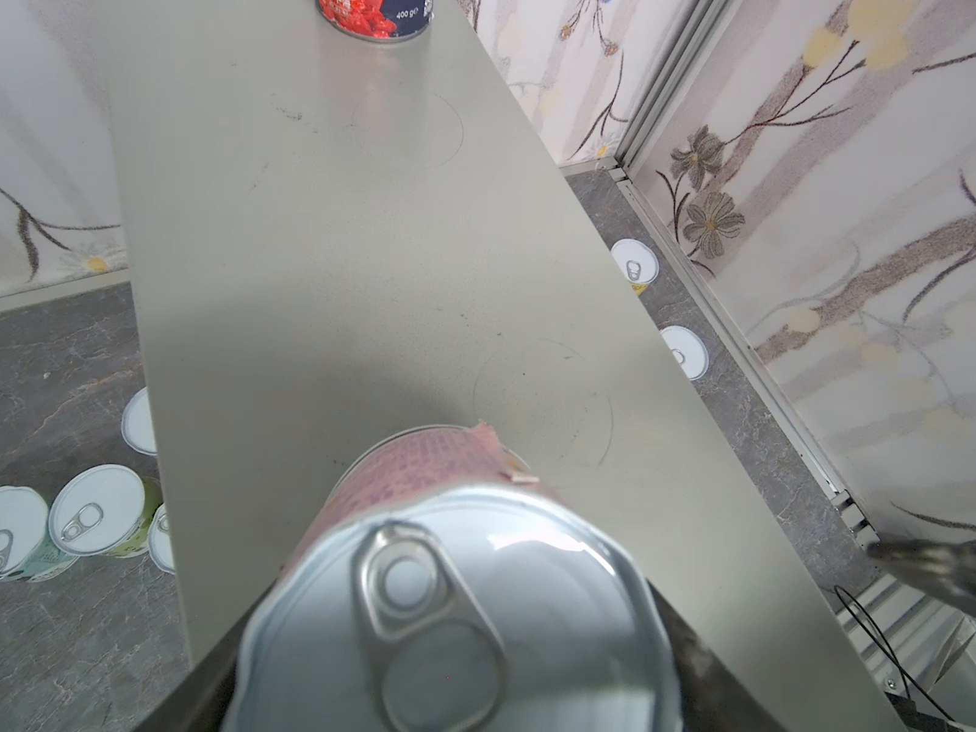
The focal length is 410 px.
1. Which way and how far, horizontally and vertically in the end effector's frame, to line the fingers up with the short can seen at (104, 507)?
left by 0.327 metres and down by 0.193 metres
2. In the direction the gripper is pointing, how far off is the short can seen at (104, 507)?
~0.223 metres
